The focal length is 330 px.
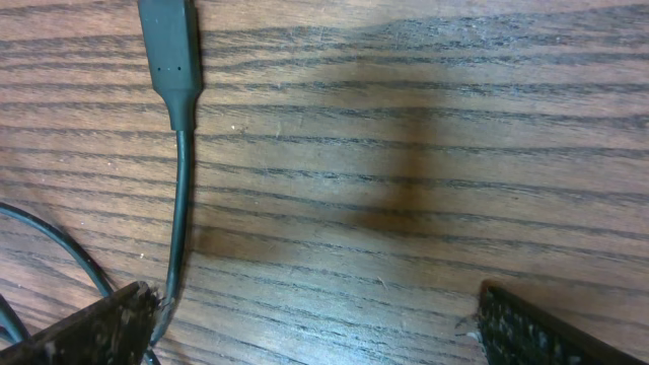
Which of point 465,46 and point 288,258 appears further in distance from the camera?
point 288,258

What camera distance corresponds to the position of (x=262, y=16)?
9.5cm

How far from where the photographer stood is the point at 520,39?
0.08 metres

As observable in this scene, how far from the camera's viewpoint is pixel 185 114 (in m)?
0.10

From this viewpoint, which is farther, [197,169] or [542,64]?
[197,169]

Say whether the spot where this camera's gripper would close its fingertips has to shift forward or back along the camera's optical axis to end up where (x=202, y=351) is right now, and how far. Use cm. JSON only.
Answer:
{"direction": "forward", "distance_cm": 2.5}

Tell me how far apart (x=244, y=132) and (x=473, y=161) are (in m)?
0.07

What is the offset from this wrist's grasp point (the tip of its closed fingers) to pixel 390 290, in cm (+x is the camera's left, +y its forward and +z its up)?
(-2.2, 0.7, 0.1)

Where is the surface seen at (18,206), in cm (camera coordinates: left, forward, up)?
(11.7, 12.5, -1.0)

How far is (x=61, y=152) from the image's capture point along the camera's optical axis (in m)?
0.12

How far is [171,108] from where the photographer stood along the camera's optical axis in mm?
99

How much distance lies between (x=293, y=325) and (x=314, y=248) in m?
0.03

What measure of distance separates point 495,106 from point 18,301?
0.19 m

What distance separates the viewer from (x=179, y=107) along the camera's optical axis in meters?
0.10

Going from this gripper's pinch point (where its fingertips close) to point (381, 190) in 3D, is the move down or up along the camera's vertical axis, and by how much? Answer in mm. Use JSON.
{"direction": "up", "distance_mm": 32}

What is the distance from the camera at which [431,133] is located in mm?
91

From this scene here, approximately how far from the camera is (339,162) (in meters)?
0.10

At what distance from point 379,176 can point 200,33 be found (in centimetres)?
6.9

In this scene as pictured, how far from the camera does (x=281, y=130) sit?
3.92 inches

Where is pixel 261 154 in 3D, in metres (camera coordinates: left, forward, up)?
(0.019, 0.102, 0.008)

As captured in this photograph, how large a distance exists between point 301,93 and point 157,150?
5.3cm

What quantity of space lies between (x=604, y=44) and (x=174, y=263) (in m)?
0.14

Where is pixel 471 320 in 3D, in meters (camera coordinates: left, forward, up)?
(-0.045, 0.098, -0.042)

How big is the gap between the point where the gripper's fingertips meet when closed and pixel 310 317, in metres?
0.02
